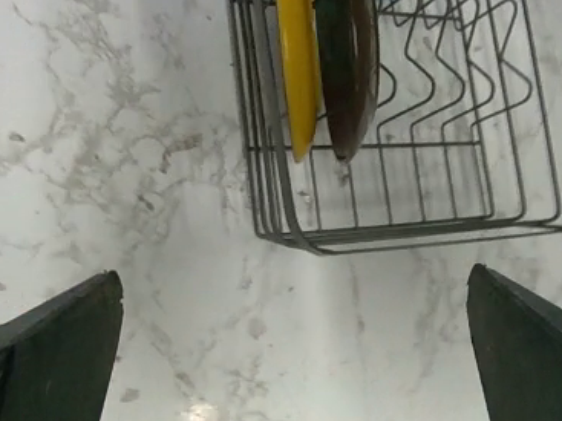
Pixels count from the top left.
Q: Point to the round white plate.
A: I can't tell, because I don't see any round white plate.
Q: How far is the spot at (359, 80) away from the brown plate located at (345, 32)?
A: roughly 2.8 cm
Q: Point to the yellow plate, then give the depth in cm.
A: (291, 40), 30.8 cm
